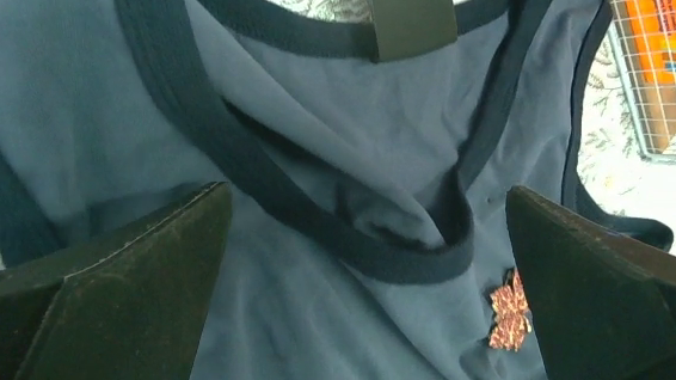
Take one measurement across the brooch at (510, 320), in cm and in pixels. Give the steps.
Physical size ≈ 4.3 cm
Endpoints: (510, 350), (512, 269)
Apparent size = sqrt((512 - 510)^2 + (350 - 269)^2) = 81 px
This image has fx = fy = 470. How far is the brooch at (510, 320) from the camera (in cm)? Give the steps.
Depth = focal length * physical size / apparent size = 470 * 4.3 / 81 = 25.0 cm
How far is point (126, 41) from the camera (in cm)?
11.8
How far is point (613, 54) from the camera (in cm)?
31.4
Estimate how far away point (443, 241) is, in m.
0.19
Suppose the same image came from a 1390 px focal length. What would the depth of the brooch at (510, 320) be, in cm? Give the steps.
Depth = focal length * physical size / apparent size = 1390 * 4.3 / 81 = 73.8 cm
